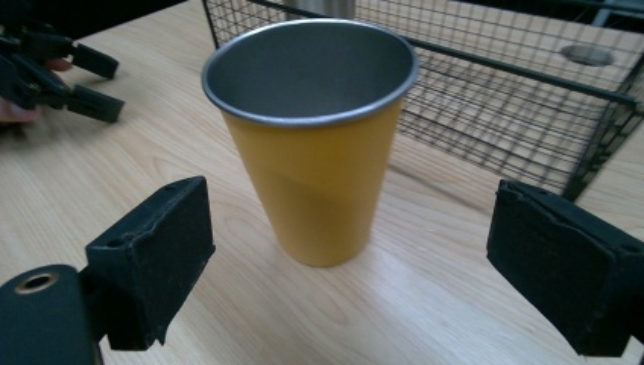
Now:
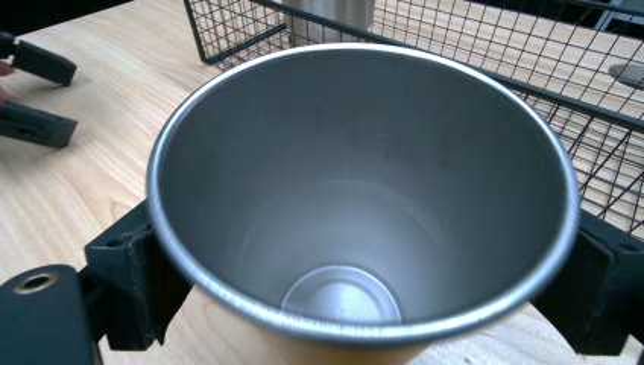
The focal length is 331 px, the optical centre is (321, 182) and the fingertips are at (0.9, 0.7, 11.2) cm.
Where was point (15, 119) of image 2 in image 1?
[82, 98]
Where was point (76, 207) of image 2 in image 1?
[127, 161]
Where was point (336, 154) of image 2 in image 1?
[312, 92]
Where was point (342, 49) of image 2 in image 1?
[308, 22]
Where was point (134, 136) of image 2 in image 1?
[167, 113]
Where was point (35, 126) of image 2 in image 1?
[96, 104]
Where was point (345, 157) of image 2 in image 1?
[318, 94]
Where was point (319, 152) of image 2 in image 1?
[301, 91]
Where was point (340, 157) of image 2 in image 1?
[315, 94]
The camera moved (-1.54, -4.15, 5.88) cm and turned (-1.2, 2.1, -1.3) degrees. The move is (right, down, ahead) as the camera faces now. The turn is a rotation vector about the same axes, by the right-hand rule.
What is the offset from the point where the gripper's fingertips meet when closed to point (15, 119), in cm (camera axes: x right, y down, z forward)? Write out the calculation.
In image 1: (82, 98)
Lens distortion: small
Corrected for the turn = (82, 98) rotated by (1.2, -2.1, 1.3) degrees = (64, 82)
Shift in x = 64 - 15 = 49 px
Pixels from centre = 64 - 321 = -257 px
Depth = (focal length * move right - pixels from centre * move ahead) / shift = (331 * (-1.54) - (-257) * 5.88) / 49 = (-509.74 - (-1511.16)) / 49 = 1001.42 / 49 = 20.4 cm
Right of the camera = (x - centre x) * depth / focal length = (15 - 321) * 20.4 / 331 = -18.9 cm
Down from the camera = (y - centre y) * depth / focal length = (119 - 182) * 20.4 / 331 = -3.9 cm
From the fingertips = (right, down, depth) - fingertips = (-18.9, -3.9, 20.4) - (0.9, 0.7, 11.2) = (-19.8, -4.6, 9.2) cm
Would closing now pinch that exact spot? no
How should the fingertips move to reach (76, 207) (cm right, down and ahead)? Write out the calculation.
In image 1: (127, 161)
Lens distortion: small
Corrected for the turn = (127, 161) rotated by (1.2, -2.1, 1.3) degrees = (111, 149)
Shift in y = 149 - 207 = -58 px
Pixels from centre = 149 - 182 = -33 px
Depth = (focal length * move down - pixels from centre * move ahead) / shift = (331 * (-4.15) - (-33) * 5.88) / (-58) = (-1373.65 - (-194.04)) / (-58) = -1179.61 / (-58) = 20.3 cm
Right of the camera: about -15.2 cm
Down from the camera: about 1.6 cm
From the fingertips = (right, down, depth) - fingertips = (-15.2, 1.6, 20.3) - (0.9, 0.7, 11.2) = (-16.1, 0.9, 9.1) cm
Would closing now pinch that exact spot? no
